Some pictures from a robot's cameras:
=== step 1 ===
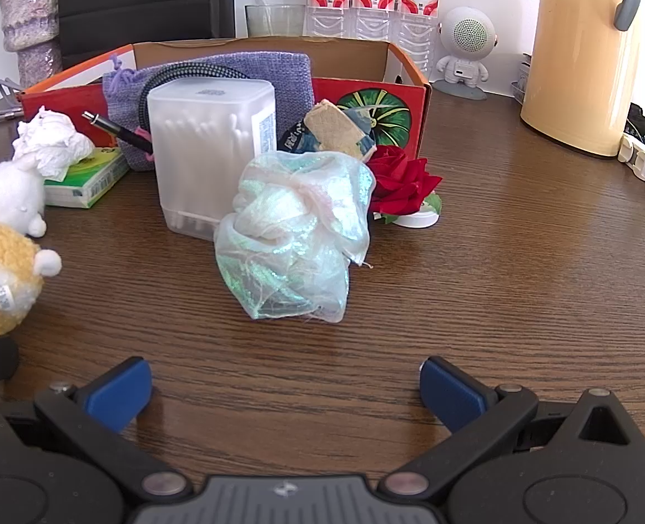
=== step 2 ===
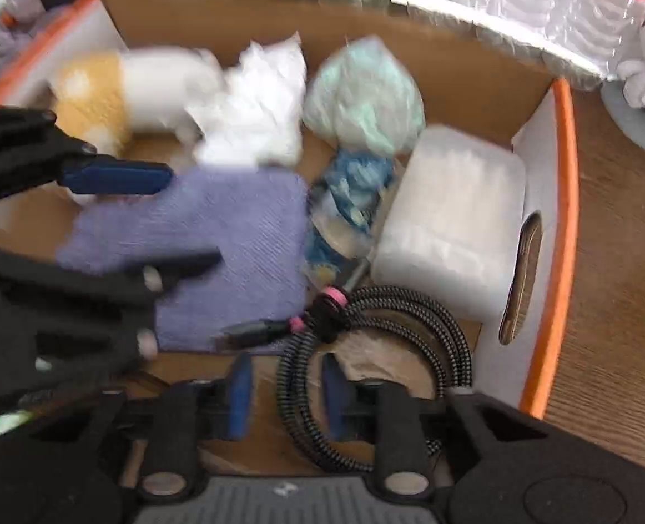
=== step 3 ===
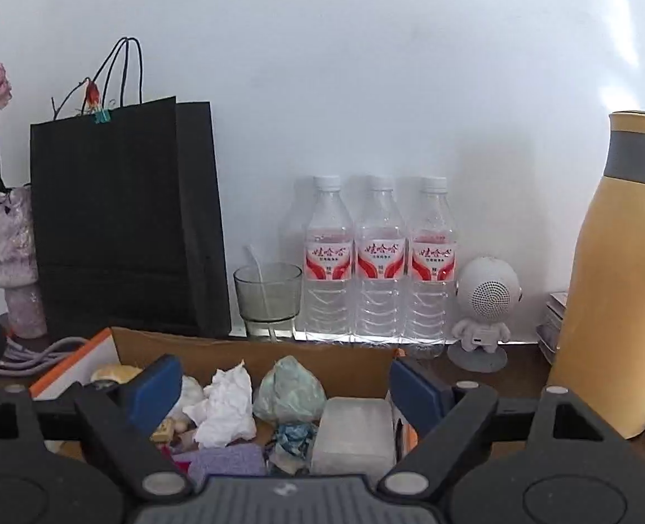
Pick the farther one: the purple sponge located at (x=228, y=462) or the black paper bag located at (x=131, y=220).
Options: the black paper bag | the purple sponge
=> the black paper bag
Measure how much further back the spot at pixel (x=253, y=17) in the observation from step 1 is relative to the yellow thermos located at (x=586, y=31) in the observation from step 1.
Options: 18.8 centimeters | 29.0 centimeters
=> 18.8 centimeters
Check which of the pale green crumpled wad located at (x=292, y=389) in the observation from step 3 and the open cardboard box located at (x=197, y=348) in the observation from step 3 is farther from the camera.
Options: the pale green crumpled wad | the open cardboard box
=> the open cardboard box
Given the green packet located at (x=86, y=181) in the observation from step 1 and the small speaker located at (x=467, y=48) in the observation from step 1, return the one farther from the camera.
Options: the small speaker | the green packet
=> the small speaker
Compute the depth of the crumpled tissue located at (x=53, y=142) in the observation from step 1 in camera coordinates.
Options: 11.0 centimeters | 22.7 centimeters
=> 22.7 centimeters
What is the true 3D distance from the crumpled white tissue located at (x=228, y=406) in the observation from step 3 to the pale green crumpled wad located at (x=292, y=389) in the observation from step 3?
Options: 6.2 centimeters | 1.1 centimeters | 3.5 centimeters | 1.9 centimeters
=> 6.2 centimeters
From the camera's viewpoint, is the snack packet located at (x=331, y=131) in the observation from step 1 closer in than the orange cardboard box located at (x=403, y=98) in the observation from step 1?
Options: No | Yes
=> Yes
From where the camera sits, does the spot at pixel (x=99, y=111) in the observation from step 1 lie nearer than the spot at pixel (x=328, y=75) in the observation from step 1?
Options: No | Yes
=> Yes
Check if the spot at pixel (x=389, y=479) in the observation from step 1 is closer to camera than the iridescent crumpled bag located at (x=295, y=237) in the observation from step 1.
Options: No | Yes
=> Yes
